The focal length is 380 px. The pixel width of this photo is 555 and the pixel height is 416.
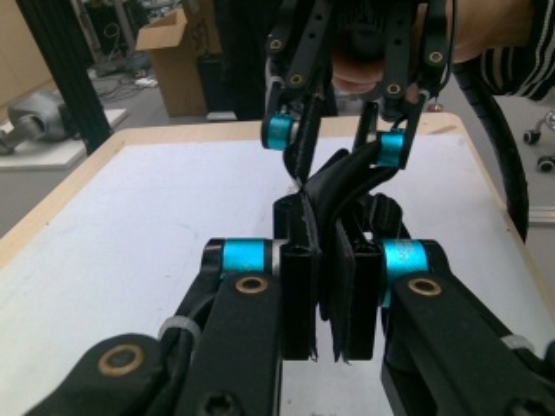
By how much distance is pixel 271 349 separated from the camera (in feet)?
0.184

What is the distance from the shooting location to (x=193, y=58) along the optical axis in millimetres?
2067

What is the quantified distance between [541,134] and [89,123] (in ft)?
6.334

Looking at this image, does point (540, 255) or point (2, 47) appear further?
point (2, 47)

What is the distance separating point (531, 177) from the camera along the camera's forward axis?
4.912ft

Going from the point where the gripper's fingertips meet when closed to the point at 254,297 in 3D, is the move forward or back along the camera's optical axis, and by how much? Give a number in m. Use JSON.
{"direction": "back", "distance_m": 0.045}

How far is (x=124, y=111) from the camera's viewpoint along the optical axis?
2455mm

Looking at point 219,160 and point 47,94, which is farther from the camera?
point 47,94

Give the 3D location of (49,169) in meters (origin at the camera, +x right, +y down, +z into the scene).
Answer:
(-1.205, -0.206, 1.978)

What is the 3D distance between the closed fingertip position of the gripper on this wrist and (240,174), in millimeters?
379

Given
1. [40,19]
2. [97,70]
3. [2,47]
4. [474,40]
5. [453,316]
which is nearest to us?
[453,316]

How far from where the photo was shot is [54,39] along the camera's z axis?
1.147 meters

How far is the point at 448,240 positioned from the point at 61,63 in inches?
50.69

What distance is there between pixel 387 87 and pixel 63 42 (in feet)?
4.329

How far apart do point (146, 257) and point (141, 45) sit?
76.49 inches

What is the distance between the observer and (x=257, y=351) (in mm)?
56

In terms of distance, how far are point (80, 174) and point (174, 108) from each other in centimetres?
182.3

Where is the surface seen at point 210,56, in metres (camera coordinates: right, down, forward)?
(-0.375, -0.852, 2.108)

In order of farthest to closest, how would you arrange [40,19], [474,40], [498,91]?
1. [40,19]
2. [498,91]
3. [474,40]

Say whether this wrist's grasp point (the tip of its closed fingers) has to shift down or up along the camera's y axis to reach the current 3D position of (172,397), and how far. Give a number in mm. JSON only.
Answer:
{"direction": "down", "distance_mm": 20}

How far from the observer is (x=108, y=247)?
0.401m

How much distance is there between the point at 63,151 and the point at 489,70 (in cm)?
222.0

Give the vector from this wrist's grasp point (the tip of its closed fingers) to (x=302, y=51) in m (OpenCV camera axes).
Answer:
(0.002, -0.081, 0.062)

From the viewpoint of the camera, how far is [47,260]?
0.394m

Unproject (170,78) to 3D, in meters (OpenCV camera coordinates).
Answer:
(-0.608, -0.737, 2.141)

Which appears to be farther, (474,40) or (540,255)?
(540,255)

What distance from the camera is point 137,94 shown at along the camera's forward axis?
9.013ft
